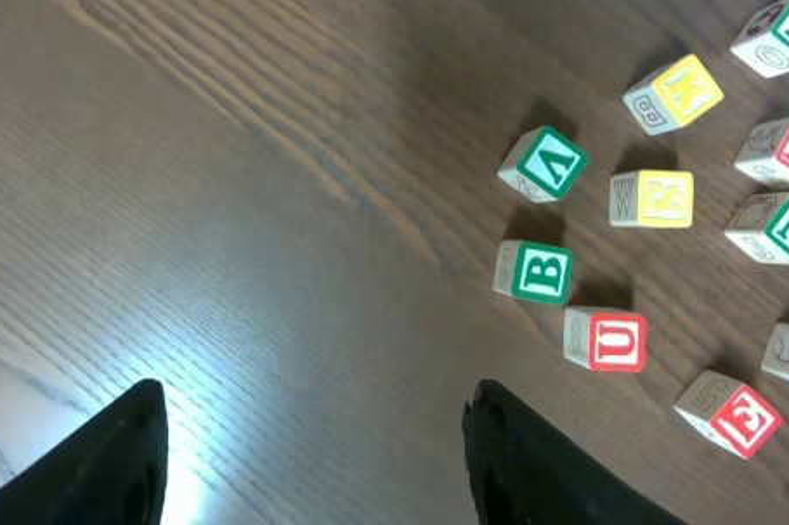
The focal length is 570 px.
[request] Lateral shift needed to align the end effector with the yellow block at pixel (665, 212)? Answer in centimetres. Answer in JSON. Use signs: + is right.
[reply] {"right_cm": 19.0}
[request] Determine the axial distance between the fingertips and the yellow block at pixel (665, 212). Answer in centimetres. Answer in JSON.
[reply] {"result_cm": 20.1}
